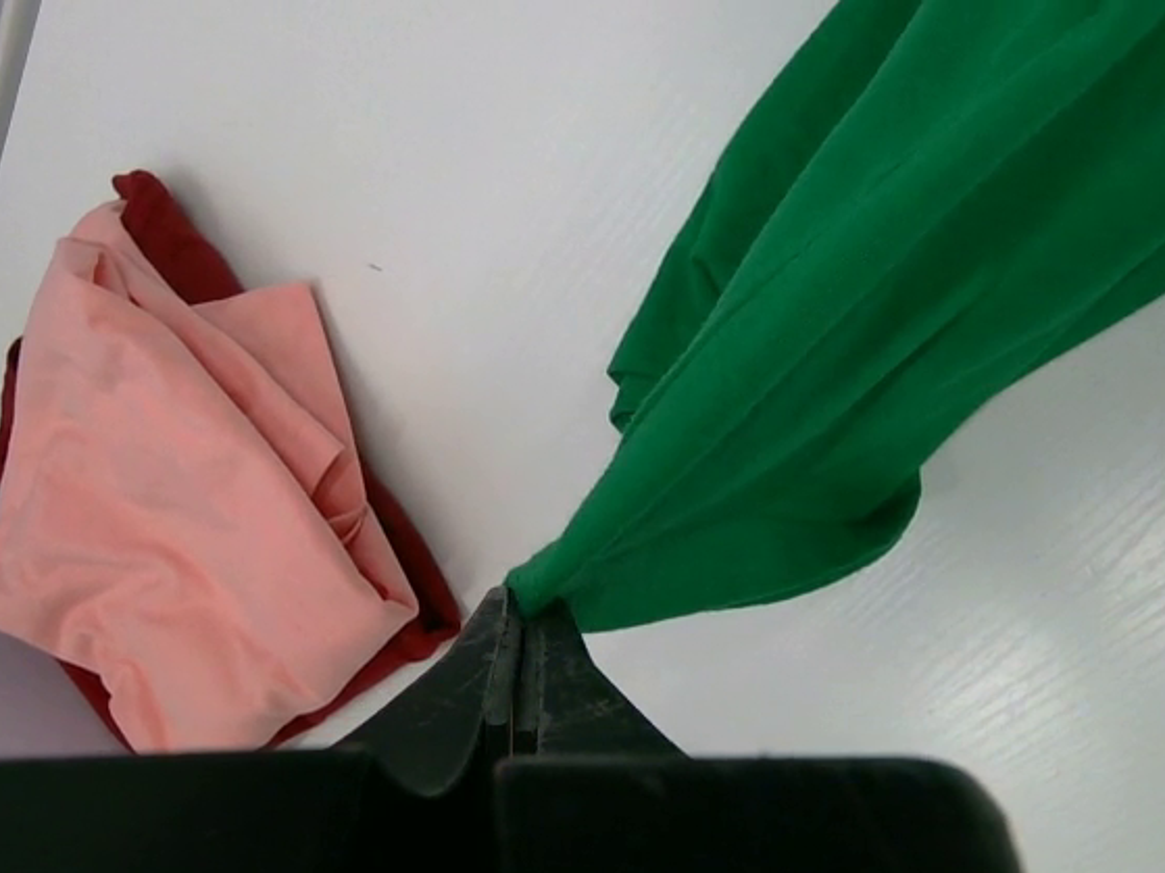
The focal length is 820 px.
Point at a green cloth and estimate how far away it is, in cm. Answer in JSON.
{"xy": [965, 182], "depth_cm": 20.3}
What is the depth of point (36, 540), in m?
0.395
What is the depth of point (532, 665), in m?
0.102
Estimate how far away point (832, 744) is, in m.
0.299
